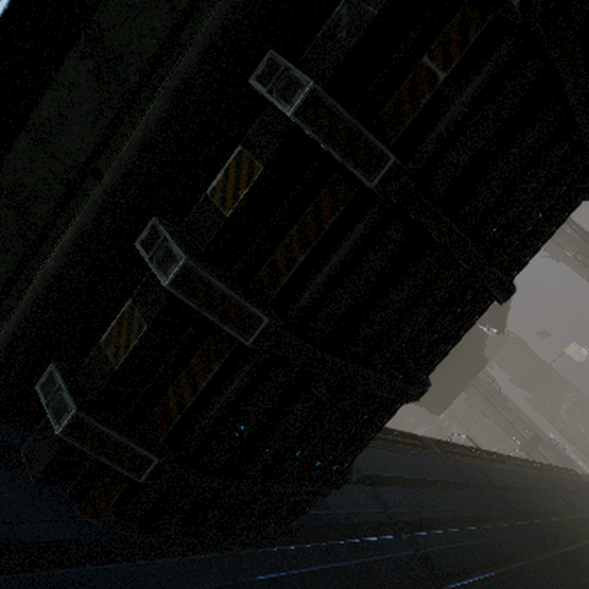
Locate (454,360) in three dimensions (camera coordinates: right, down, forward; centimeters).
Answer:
(1200, 496, 4033)

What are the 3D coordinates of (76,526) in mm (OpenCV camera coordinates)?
(-1575, 1749, 4354)

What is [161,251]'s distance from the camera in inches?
160

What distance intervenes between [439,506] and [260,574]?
5.14 meters

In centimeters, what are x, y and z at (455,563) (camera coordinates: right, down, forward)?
(238, 399, 761)

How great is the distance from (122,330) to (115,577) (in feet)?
5.82

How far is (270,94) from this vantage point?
382 cm

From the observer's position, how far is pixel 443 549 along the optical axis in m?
7.77

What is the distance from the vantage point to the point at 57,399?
432 centimetres

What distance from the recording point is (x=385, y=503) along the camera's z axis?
7.94 metres

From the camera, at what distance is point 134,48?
4535 mm

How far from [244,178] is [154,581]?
302cm

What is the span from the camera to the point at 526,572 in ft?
29.6

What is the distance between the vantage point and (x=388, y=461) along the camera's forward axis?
9.48m

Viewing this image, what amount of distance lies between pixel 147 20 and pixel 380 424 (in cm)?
375

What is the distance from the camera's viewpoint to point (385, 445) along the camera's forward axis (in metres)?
11.5
